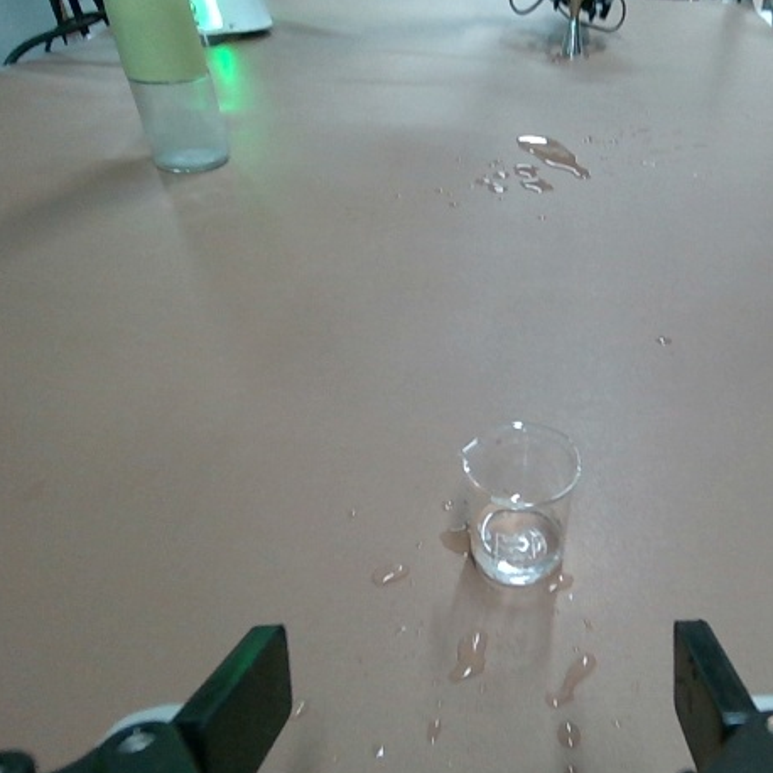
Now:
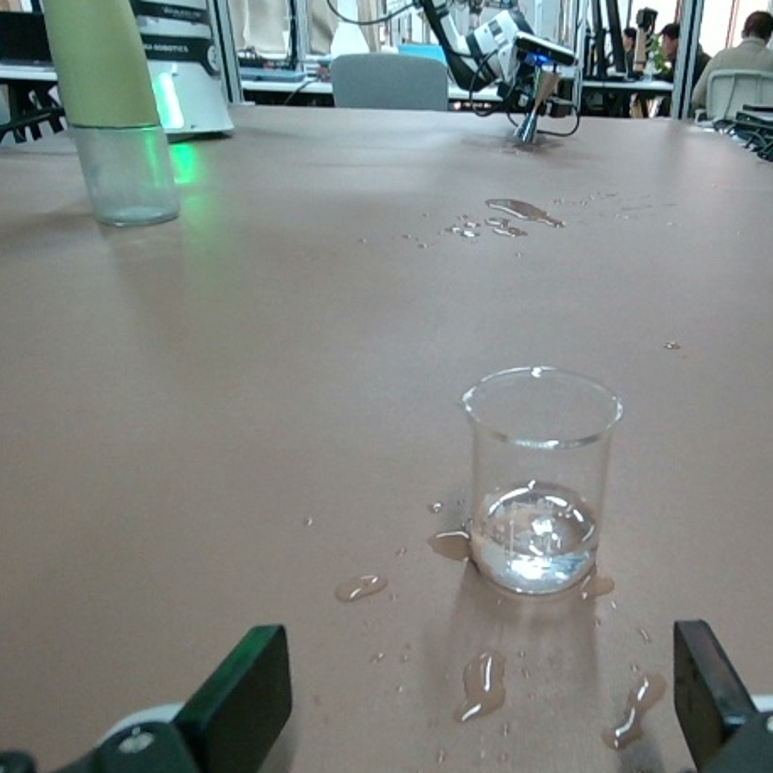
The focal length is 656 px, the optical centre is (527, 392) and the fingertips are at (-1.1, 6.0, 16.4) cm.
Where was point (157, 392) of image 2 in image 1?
[228, 379]
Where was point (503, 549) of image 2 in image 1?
[490, 553]
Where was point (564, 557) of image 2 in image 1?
[535, 561]
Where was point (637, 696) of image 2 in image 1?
[574, 669]
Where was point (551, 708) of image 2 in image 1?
[514, 674]
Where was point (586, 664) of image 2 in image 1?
[543, 643]
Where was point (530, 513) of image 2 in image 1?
[513, 528]
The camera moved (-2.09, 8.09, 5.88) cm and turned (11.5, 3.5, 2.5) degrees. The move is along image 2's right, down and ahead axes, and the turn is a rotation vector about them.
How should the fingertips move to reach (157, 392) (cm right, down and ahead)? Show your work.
In image 1: (228, 379)
Lens distortion: small
Corrected for the turn = (228, 379) rotated by (-11.5, -3.5, -2.5) degrees = (175, 528)
Parallax in y = 528 - 392 = 136 px
Pixels from centre = 528 - 392 = 136 px
Depth = (focal length * move down - pixels from centre * move ahead) / parallax = (656 * 8.09 - 136 * 5.88) / 136 = (5307.04 - 799.68) / 136 = 4507.36 / 136 = 33.1 cm
Right of the camera ~ -18.8 cm
Down from the camera ~ 0.0 cm
From the fingertips = (right, down, depth) - fingertips = (-18.8, 0.0, 33.1) - (-1.1, 6.0, 16.4) = (-17.7, -6.0, 16.7) cm
Would the fingertips close on that exact spot? no
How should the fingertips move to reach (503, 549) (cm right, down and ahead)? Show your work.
In image 1: (490, 553)
Lens distortion: small
Corrected for the turn = (490, 553) rotated by (-11.5, -3.5, -2.5) degrees = (456, 706)
Parallax in y = 706 - 549 = 157 px
Pixels from centre = 706 - 392 = 314 px
Depth = (focal length * move down - pixels from centre * move ahead) / parallax = (656 * 8.09 - 314 * 5.88) / 157 = (5307.04 - 1846.32) / 157 = 3460.72 / 157 = 22.0 cm
Right of the camera = (x - centre x) * depth / focal length = (503 - 527) * 22.0 / 656 = -0.8 cm
Down from the camera = (y - centre y) * depth / focal length = (549 - 392) * 22.0 / 656 = 5.3 cm
From the fingertips = (right, down, depth) - fingertips = (-0.8, 5.3, 22.0) - (-1.1, 6.0, 16.4) = (0.3, -0.7, 5.6) cm
Would the fingertips close on that exact spot? no
